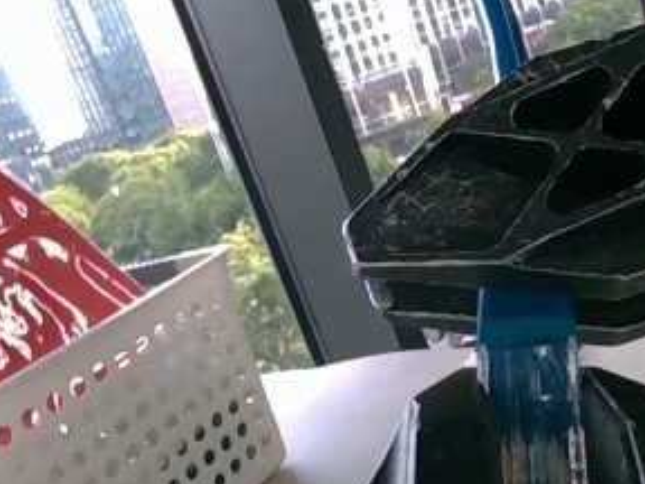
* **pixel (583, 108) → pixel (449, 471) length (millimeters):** 48
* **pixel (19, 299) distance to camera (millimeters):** 495
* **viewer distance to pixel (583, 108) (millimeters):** 100
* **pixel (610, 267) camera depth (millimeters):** 89
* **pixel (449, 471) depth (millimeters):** 73
